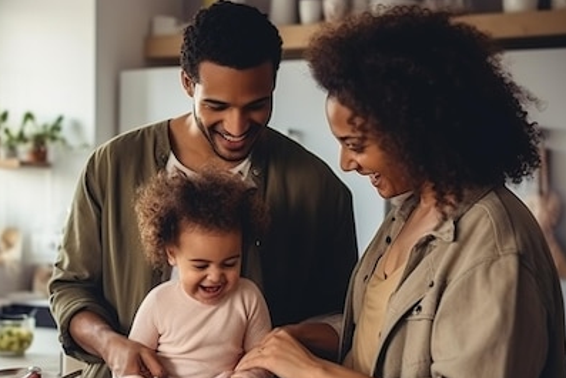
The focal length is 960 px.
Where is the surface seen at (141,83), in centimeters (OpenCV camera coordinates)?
(-58, -43, 393)

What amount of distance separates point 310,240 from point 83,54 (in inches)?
87.3

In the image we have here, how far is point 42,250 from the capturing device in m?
3.89

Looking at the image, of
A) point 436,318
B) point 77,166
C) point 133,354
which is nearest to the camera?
point 436,318

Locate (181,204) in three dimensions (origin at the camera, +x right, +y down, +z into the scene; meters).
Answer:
(-0.18, 0.03, 1.75)

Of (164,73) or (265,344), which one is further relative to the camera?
(164,73)

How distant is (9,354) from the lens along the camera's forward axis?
2876 millimetres

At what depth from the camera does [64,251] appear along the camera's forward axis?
188 centimetres

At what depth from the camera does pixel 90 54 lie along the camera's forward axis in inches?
151

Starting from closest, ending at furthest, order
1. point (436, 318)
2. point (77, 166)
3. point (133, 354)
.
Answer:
point (436, 318) < point (133, 354) < point (77, 166)

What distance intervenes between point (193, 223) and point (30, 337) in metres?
1.41

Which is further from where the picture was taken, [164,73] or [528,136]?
[164,73]

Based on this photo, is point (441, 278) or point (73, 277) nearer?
point (441, 278)

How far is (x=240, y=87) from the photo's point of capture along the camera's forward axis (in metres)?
1.69

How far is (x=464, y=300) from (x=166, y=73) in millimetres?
2719

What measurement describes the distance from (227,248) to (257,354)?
288 mm

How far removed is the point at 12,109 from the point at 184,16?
3.13ft

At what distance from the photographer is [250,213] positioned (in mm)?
1786

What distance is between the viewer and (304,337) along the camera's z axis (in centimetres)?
173

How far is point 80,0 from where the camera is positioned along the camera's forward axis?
3821 millimetres

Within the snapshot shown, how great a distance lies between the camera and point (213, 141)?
70.2 inches

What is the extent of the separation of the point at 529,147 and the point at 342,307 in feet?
1.83

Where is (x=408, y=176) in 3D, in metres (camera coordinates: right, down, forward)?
(0.19, -0.02, 1.45)
